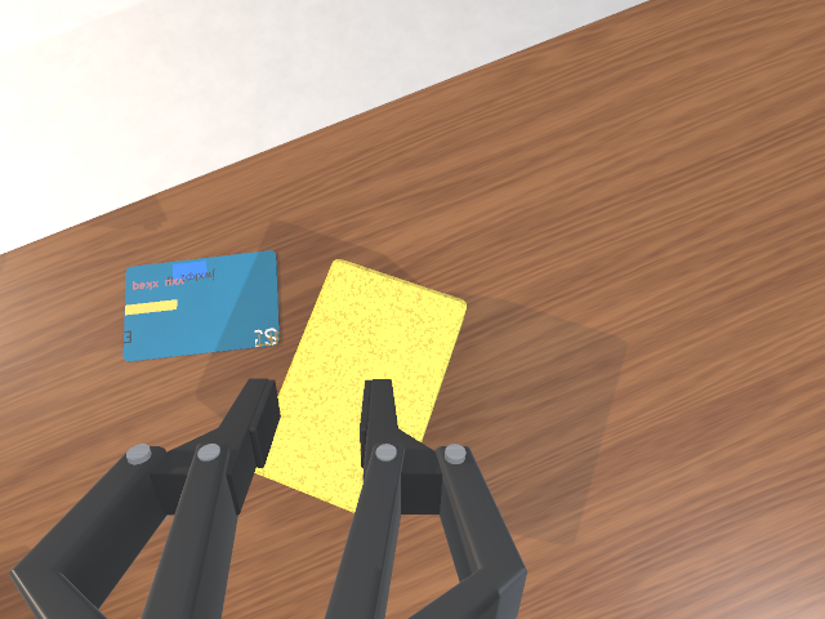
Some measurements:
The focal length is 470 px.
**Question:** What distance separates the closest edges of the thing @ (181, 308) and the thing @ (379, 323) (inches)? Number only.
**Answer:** 0.9

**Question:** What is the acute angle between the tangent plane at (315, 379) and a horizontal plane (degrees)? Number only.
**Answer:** 0

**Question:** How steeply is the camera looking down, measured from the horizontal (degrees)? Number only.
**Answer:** 77

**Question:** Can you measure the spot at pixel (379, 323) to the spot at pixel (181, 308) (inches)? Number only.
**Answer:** 4.8

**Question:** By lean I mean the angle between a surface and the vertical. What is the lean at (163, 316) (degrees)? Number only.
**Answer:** 90

